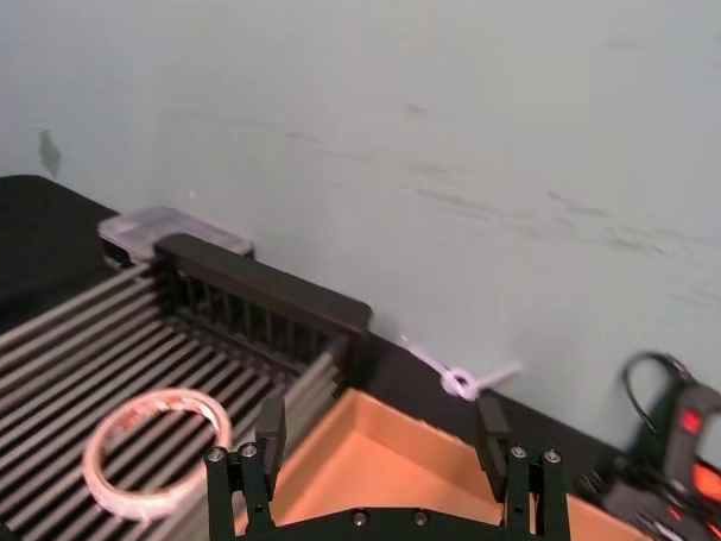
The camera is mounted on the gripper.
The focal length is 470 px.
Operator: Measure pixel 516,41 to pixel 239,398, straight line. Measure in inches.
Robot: 12.7 inches
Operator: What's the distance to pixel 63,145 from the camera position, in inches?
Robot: 27.4 inches
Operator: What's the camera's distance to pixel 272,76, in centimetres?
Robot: 40.4 centimetres
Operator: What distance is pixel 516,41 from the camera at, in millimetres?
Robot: 281 millimetres
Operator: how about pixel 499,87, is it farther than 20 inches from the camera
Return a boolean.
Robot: false
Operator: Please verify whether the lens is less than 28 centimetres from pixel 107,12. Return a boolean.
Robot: false
